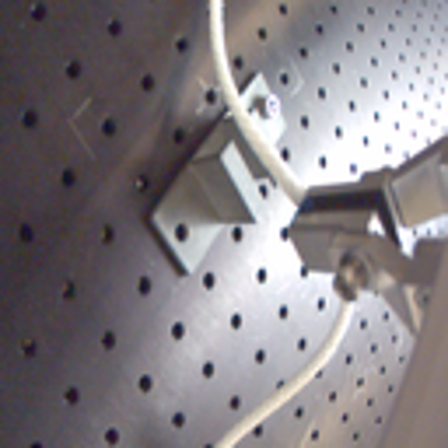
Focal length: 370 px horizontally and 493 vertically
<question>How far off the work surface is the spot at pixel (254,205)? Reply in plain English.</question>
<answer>The spot at pixel (254,205) is 2.8 centimeters above the work surface.</answer>
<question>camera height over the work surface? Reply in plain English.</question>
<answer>The lens's height over the work surface is 14.9 centimeters.</answer>
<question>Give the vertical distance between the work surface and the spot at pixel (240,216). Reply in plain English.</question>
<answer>Measured up from the work surface, the spot at pixel (240,216) is at 1.9 centimeters.</answer>
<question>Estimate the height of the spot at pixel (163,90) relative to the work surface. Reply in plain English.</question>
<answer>Relative to the work surface, the height of the spot at pixel (163,90) is 0.0 centimeters.</answer>
